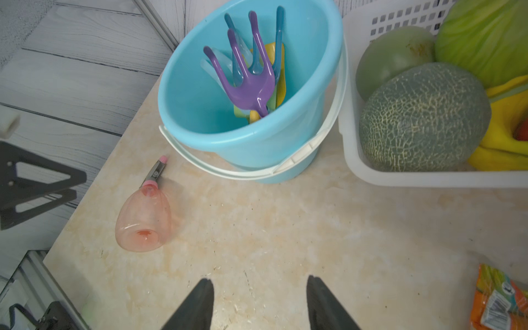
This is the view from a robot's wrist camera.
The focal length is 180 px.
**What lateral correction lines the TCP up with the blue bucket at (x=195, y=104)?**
It's 9.6 cm left.

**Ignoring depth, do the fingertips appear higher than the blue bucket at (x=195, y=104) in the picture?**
No.

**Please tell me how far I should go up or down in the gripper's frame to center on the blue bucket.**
About 5.3 cm up.

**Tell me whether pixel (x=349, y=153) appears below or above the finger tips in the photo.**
Pixel (x=349, y=153) appears above the finger tips in the photo.

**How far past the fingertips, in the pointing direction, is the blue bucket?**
21.8 cm from the fingertips.

